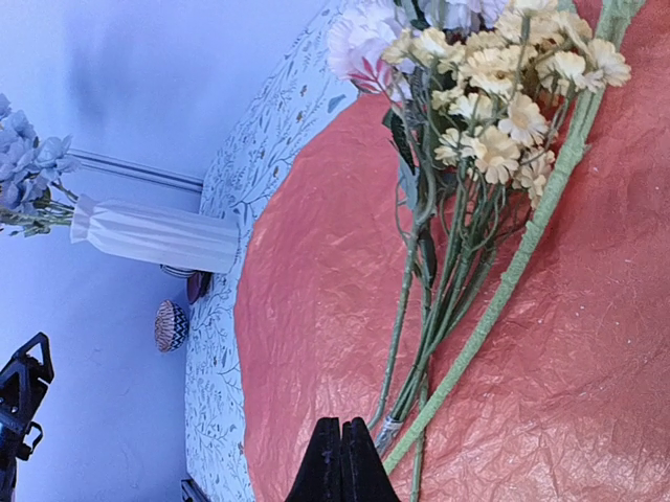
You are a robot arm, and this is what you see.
Operator: Guess how far the point at [367, 167] is from the lens.
Robot: 26.2 cm
Operator: Tell me the distance from the camera to the point at [514, 222].
Robot: 15.1 cm
Operator: The point at [567, 130] or the point at [82, 245], which one's closer?
Robot: the point at [567, 130]
